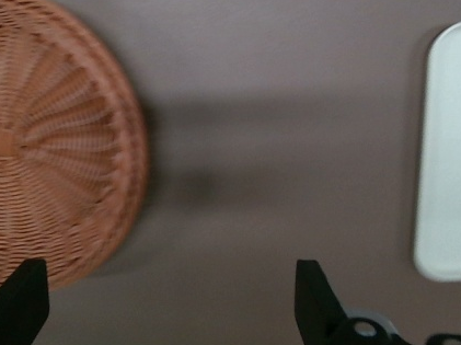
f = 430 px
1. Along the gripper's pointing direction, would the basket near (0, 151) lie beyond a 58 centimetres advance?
no
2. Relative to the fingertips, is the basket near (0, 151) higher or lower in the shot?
higher
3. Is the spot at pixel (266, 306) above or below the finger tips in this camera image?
below
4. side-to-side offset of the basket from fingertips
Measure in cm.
left by 19.4 centimetres
